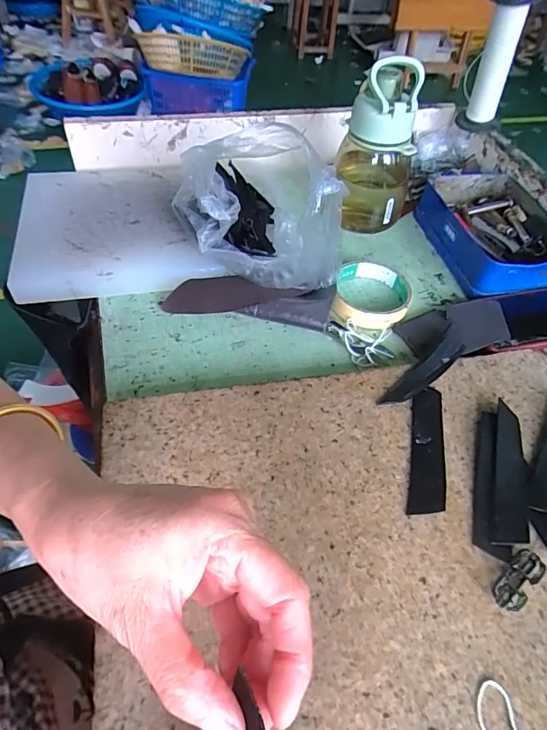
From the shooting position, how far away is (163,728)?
231 mm

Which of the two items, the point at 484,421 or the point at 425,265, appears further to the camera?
the point at 425,265

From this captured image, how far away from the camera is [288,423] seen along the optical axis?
0.35 metres

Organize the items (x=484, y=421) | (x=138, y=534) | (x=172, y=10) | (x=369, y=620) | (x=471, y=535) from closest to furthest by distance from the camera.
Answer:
1. (x=138, y=534)
2. (x=369, y=620)
3. (x=471, y=535)
4. (x=484, y=421)
5. (x=172, y=10)

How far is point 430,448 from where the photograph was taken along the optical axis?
344 mm

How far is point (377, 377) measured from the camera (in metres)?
0.39

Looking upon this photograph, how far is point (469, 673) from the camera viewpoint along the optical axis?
0.841 ft

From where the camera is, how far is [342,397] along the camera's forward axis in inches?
14.66

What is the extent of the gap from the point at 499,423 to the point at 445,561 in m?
0.13

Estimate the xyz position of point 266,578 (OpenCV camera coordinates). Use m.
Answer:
(-0.003, 0.077, 0.162)

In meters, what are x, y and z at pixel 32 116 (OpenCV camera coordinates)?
(-1.237, -1.273, 2.296)

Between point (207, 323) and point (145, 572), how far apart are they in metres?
0.30

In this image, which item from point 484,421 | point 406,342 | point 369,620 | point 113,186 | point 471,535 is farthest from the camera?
point 113,186

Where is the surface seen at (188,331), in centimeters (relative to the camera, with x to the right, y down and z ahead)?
(-8.3, -3.2, 43.5)

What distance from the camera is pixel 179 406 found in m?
0.35

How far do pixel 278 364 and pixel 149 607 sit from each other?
0.28 m

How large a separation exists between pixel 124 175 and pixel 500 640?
0.59 metres

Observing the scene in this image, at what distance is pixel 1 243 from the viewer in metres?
1.58

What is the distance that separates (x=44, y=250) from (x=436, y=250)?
44.6 cm

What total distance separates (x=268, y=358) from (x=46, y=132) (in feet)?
7.80

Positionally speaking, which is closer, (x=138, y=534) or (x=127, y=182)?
(x=138, y=534)

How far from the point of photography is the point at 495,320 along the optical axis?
445mm

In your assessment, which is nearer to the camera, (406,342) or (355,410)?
(355,410)
